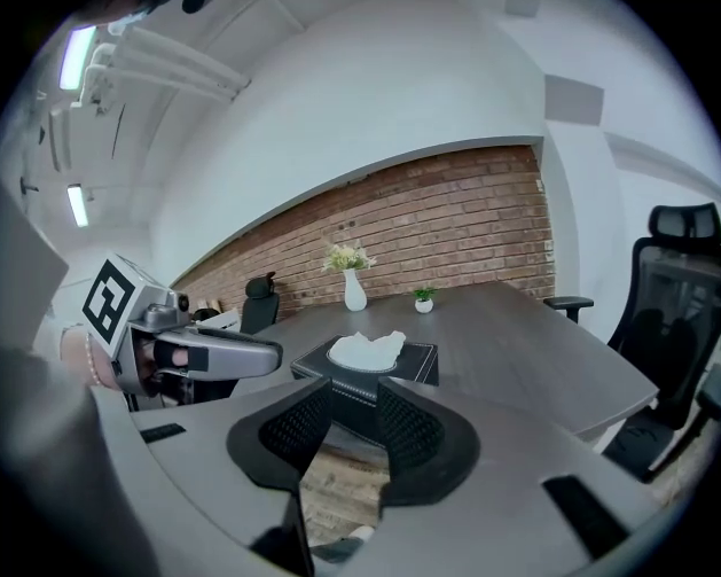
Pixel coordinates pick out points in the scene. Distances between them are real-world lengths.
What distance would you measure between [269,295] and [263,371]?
3.211 feet

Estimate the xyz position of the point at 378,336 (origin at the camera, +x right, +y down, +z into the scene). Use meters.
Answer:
(0.056, 0.146, 0.511)

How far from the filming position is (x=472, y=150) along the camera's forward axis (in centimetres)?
64.0

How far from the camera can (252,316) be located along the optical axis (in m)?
1.024

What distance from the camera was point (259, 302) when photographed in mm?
1025

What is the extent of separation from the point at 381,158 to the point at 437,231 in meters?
0.437

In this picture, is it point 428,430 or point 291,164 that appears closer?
point 428,430

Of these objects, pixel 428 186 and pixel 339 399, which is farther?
pixel 428 186

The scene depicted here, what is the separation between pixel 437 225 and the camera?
794 millimetres

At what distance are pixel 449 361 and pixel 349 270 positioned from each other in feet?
1.921

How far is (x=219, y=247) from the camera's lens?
1.218m

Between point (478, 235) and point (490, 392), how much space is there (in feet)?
2.532

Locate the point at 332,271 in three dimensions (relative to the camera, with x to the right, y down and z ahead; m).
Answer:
(-0.166, -0.104, 1.032)

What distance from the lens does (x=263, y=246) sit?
116.6 cm

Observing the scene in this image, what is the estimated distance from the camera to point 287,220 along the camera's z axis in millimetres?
1056

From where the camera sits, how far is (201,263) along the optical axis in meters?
1.510

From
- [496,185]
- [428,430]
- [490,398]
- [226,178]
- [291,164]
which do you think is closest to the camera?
[428,430]

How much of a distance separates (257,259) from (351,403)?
1345 millimetres

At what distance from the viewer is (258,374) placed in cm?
13.1

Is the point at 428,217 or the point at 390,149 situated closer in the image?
the point at 390,149

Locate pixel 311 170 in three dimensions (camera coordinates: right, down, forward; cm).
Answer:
(-25.9, -62.7, 79.5)

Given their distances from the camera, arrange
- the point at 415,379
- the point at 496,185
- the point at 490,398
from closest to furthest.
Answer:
1. the point at 415,379
2. the point at 490,398
3. the point at 496,185

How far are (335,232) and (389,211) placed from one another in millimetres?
327
